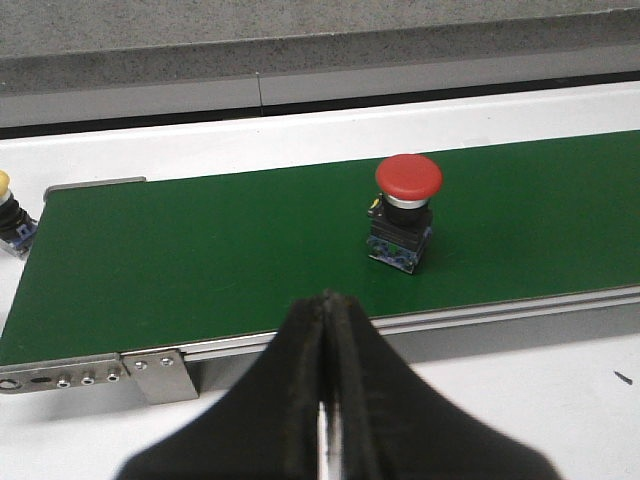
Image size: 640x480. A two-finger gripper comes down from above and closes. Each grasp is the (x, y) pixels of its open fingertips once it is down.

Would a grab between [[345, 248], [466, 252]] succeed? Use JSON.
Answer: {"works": false, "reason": "misses"}

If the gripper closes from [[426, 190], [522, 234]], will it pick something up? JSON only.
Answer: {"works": false, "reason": "finger_hits_object"}

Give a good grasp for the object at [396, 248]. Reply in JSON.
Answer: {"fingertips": [[356, 201], [452, 214]]}

